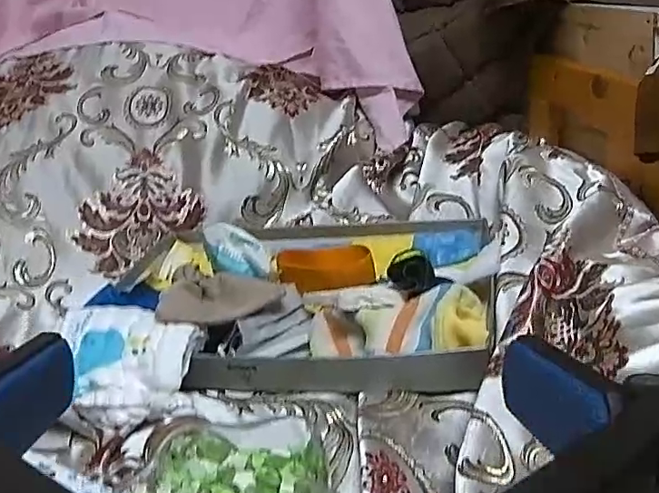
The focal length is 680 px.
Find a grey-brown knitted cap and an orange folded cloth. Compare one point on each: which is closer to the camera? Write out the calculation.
Grey-brown knitted cap: pixel (221, 297), depth ≈ 57.6 cm
Orange folded cloth: pixel (327, 263), depth ≈ 64.2 cm
Compare the depths: 57.6 < 64.2
Answer: grey-brown knitted cap
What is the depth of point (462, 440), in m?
0.43
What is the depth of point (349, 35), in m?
0.94
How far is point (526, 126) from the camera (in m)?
0.89
